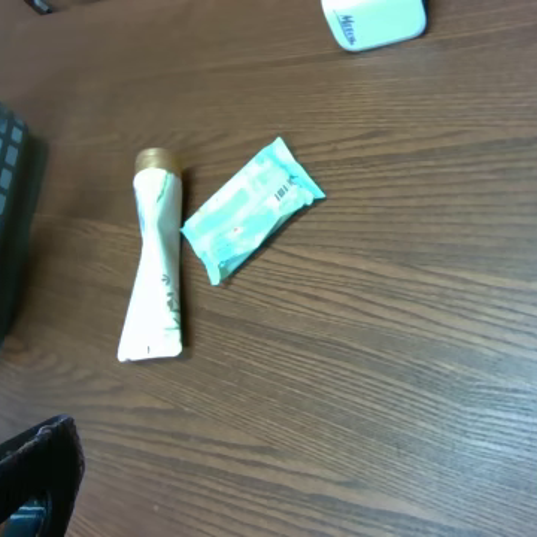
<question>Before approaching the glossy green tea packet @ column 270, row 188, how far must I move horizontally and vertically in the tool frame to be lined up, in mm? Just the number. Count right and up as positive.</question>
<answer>[-39, -48]</answer>
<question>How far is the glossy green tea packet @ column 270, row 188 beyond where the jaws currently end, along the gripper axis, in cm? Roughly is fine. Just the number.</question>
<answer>36</answer>
